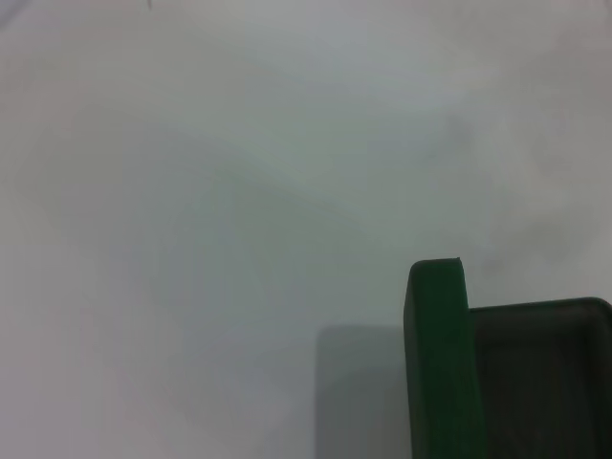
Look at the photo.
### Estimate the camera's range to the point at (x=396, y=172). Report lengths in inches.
Depth: 12.0 inches.

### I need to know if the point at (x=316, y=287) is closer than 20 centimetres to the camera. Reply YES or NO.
NO.

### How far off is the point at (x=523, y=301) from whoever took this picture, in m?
Maybe 0.275 metres.

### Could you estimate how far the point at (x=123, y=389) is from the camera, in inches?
Approximately 10.6 inches.

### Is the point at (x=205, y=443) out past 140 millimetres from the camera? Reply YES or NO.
YES.

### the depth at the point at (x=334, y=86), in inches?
Looks like 12.9 inches.

